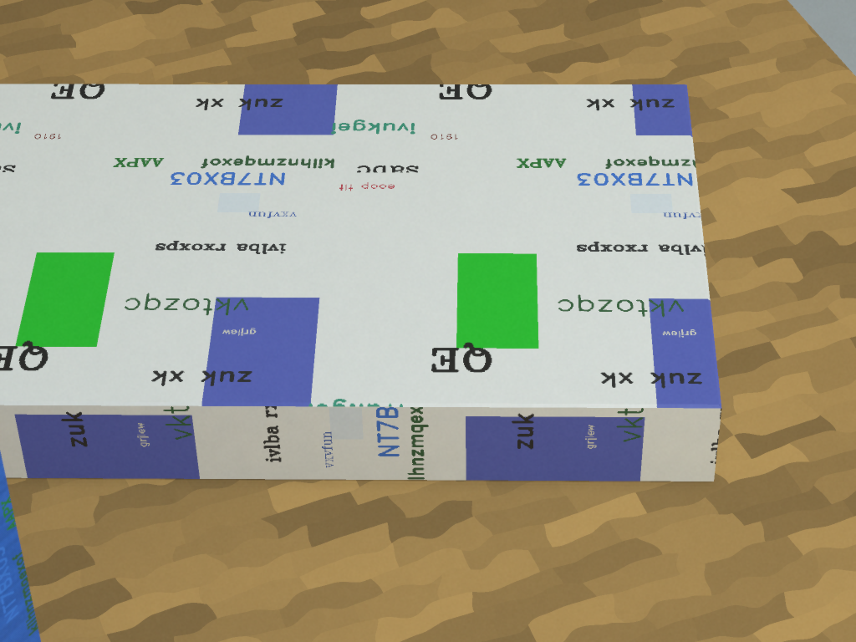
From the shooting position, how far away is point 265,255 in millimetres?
696

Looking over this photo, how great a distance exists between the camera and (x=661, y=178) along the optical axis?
2.364 feet

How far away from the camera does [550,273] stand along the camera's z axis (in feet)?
2.254

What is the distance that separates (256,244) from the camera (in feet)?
2.295

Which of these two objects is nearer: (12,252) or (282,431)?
(282,431)

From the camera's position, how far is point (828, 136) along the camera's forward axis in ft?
2.586

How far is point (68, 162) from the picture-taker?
73.1 cm

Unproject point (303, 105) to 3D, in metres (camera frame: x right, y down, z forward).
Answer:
(-0.042, -0.073, 0.752)

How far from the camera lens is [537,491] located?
2.182 feet

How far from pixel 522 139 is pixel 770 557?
174 millimetres

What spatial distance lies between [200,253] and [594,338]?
0.129m

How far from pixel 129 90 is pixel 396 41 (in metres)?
0.121

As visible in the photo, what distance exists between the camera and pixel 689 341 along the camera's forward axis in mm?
664

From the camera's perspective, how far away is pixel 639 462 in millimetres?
661

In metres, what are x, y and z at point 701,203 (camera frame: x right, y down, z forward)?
(0.095, -0.041, 0.762)

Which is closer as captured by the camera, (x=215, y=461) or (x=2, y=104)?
(x=215, y=461)

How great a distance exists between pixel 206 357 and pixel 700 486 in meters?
0.154

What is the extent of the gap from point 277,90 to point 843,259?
0.201m

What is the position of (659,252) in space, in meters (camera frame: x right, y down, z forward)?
(0.073, -0.022, 0.694)

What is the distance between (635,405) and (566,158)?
0.116 metres

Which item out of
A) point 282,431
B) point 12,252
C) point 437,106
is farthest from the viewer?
point 437,106

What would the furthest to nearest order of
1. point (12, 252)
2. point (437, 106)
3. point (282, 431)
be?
point (437, 106) > point (12, 252) > point (282, 431)

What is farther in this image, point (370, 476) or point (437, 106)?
point (437, 106)
